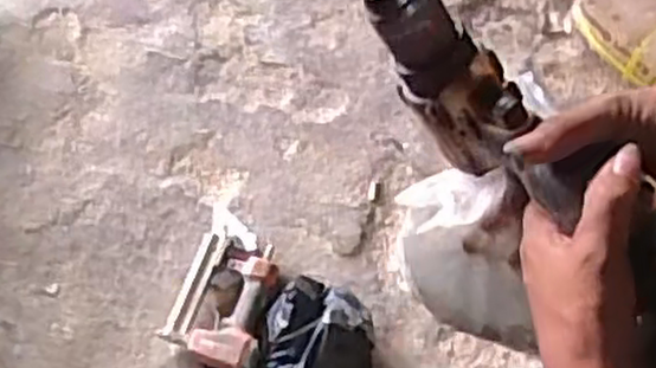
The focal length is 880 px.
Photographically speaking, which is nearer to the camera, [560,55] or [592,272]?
[592,272]

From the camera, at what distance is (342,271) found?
1.582 metres

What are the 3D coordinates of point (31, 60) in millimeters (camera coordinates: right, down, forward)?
(-585, -243, 1825)

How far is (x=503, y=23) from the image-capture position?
5.924ft

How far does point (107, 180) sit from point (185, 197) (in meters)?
0.158

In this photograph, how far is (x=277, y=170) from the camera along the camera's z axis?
1.695 meters

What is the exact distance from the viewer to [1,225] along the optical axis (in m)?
1.676

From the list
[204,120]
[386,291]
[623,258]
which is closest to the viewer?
[623,258]

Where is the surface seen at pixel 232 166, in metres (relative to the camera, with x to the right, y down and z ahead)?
(-0.179, -0.033, 1.706)

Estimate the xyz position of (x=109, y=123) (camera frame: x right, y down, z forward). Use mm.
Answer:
(-419, -116, 1756)

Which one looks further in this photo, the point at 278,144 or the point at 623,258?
the point at 278,144

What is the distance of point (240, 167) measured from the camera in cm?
170.6

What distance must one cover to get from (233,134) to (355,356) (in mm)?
532

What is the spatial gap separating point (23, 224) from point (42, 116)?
9.05 inches

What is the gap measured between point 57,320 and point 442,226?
1210mm

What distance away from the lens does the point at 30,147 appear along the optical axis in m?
1.745

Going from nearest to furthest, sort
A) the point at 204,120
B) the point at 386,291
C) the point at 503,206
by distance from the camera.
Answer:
1. the point at 503,206
2. the point at 386,291
3. the point at 204,120

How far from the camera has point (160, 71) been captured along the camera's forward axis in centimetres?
179.2

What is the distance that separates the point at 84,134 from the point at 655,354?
1491 mm

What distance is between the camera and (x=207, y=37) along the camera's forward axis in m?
1.826

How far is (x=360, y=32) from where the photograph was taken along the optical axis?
1762 millimetres

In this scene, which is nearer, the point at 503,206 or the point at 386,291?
the point at 503,206

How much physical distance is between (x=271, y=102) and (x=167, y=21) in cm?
28.6
